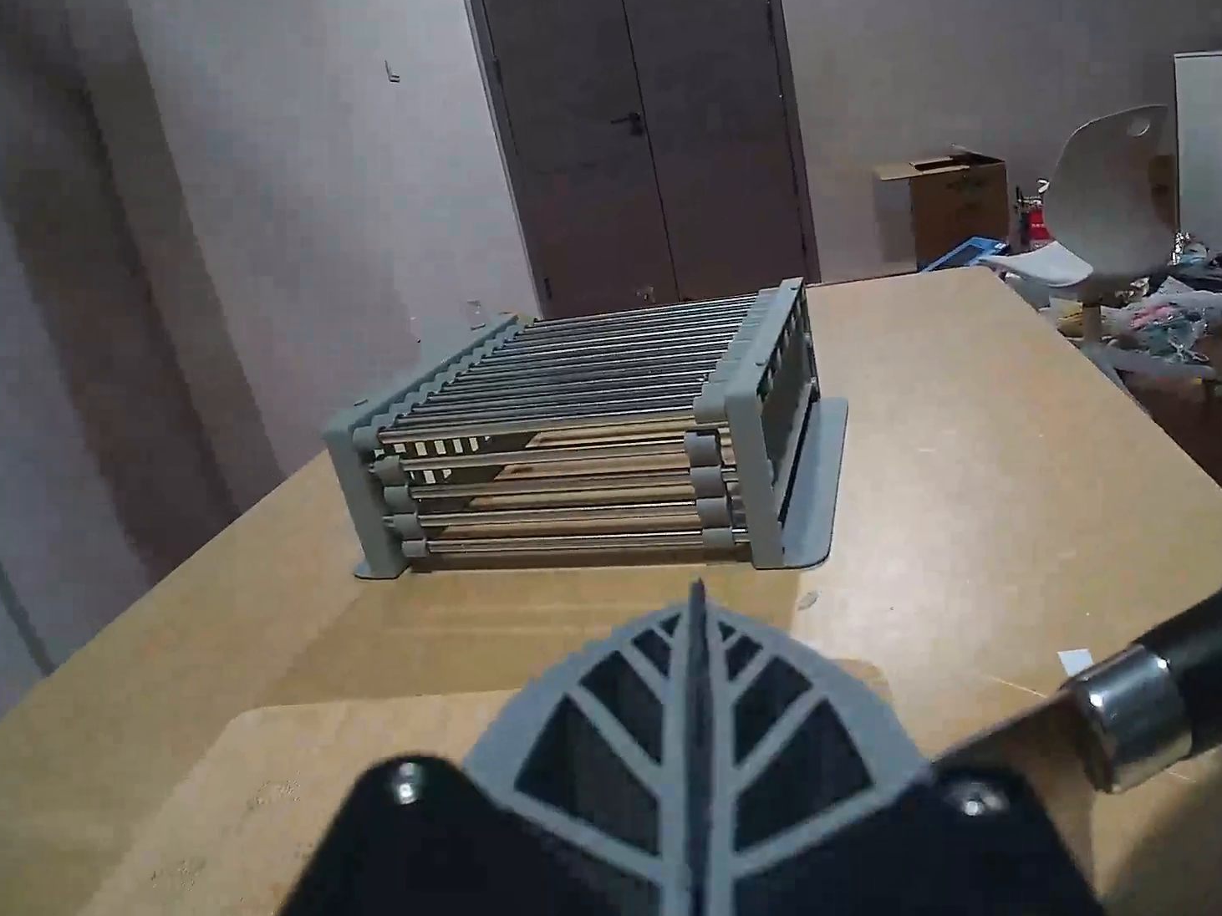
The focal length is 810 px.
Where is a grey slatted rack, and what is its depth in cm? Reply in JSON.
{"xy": [657, 433], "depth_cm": 36.7}
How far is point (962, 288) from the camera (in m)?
0.788
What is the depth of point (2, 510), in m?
1.356
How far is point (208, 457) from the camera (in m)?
1.942
